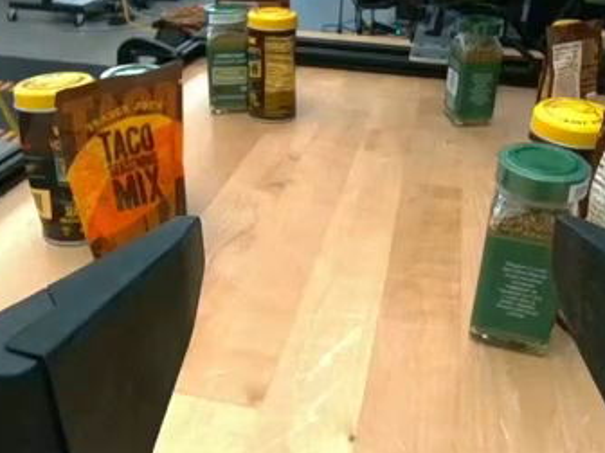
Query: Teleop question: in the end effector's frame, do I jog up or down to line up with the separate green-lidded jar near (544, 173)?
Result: In gripper coordinates, pointing straight at the separate green-lidded jar near (544, 173) requires the gripper to move down.
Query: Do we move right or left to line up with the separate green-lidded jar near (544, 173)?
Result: Relative to the end effector, the separate green-lidded jar near (544, 173) falls on the right.
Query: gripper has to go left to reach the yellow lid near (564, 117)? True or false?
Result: false
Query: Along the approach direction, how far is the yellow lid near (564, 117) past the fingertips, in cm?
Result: To be level with the yellow lid near (564, 117), the gripper must still advance 22.8cm.
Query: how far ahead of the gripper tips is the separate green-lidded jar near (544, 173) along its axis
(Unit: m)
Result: Along where the gripper points, the separation between its tips and the separate green-lidded jar near (544, 173) is 0.158m.
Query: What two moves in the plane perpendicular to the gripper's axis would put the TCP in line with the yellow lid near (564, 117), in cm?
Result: In gripper coordinates, pointing the fingers straight at the yellow lid near (564, 117) calls for a shift of 12.9cm right and 4.2cm down.
